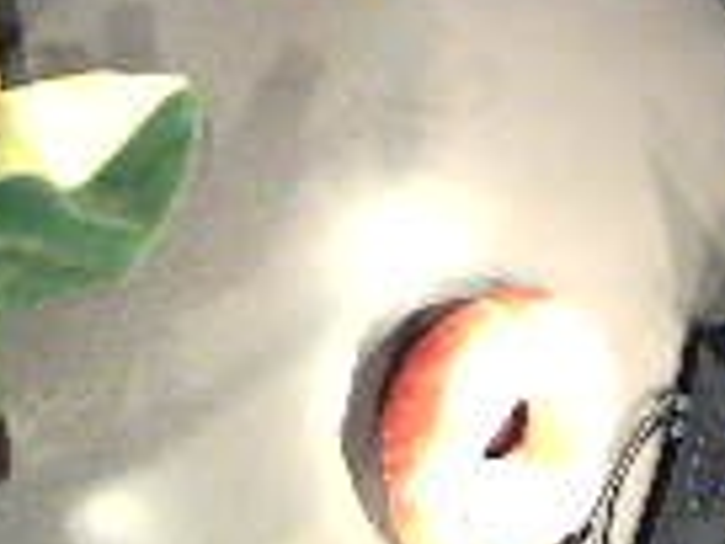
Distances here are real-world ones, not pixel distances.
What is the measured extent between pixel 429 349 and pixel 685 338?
0.909 feet

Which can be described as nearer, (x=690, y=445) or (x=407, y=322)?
(x=407, y=322)

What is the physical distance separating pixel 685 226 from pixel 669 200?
0.037m

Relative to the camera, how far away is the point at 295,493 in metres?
0.139

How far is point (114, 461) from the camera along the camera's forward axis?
11.6cm

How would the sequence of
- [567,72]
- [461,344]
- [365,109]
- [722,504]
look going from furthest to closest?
[722,504] > [567,72] > [365,109] > [461,344]

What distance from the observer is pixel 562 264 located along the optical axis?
20.4 centimetres

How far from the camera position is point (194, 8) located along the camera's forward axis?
5.30 inches

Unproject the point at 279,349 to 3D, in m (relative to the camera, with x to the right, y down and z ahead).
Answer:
(-0.030, 0.027, 0.142)

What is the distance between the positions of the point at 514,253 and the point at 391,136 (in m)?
0.083

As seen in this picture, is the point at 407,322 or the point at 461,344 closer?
the point at 461,344

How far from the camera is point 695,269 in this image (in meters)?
0.277

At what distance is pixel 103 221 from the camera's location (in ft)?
0.298

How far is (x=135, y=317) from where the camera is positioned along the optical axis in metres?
0.125

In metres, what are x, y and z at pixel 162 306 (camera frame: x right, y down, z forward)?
(-0.067, 0.011, 0.128)

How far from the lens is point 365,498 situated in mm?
150

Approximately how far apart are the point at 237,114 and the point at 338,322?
85mm

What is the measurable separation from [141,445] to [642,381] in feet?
0.972

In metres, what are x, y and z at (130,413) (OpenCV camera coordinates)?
(-0.078, 0.045, 0.121)

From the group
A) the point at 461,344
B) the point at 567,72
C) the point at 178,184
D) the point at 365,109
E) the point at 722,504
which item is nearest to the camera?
the point at 178,184

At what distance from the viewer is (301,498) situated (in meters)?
0.140

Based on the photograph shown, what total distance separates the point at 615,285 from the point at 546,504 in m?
0.150

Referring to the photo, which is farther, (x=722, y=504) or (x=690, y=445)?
(x=722, y=504)
